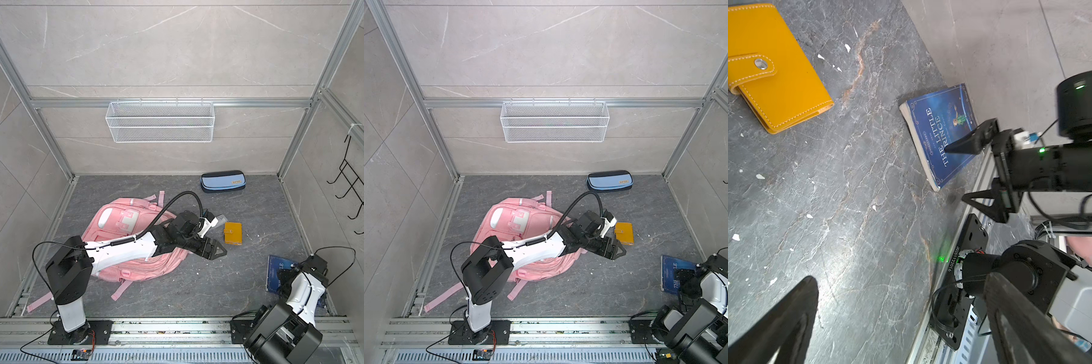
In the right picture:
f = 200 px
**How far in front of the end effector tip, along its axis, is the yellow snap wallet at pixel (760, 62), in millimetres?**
150 mm

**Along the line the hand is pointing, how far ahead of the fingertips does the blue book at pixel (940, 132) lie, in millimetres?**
297 mm

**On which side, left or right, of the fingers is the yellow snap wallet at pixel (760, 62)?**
left

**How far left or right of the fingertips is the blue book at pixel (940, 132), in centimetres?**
right by 7.2 cm

